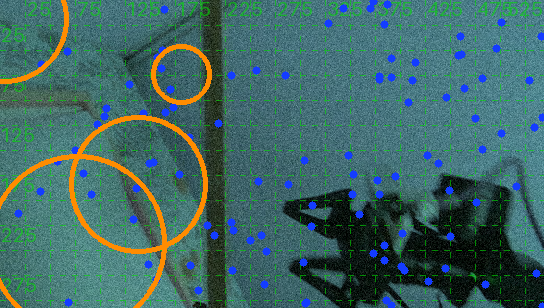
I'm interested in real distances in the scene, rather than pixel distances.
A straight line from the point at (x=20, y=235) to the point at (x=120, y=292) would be 14cm long.
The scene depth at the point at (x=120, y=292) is 52cm.
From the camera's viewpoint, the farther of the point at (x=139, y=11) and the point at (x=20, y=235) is the point at (x=139, y=11).
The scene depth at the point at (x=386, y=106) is 81cm.
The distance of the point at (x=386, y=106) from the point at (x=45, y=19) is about 54cm.
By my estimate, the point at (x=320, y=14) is 82cm from the camera.
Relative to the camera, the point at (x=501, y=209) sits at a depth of 52cm.
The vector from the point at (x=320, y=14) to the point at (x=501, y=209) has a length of 45cm.
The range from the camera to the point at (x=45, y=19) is 60cm.
